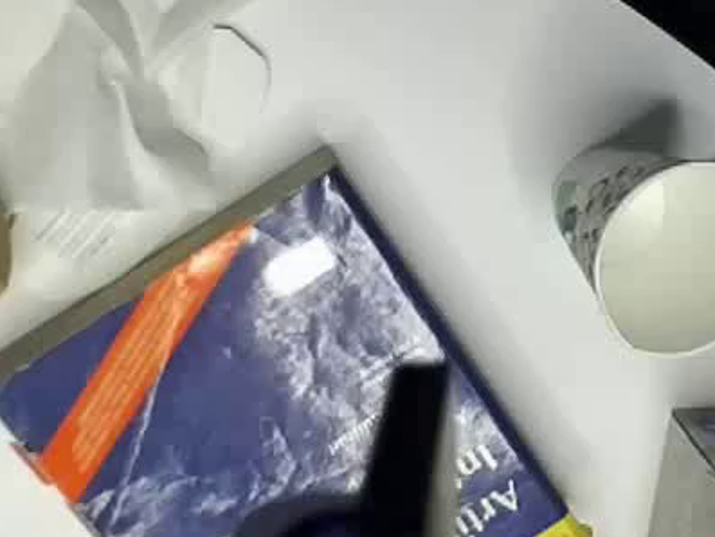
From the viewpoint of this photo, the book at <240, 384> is 613mm away.
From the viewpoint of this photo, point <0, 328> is 629mm away.
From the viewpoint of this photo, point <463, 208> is 649mm away.
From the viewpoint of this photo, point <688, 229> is 610mm away.
